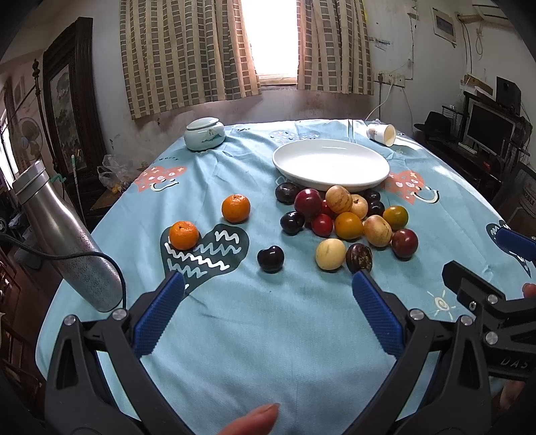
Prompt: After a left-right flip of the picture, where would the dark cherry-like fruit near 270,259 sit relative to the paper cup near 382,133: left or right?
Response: Right.

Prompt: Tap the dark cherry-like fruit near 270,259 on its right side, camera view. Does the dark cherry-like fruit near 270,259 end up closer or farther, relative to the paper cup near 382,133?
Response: Farther.

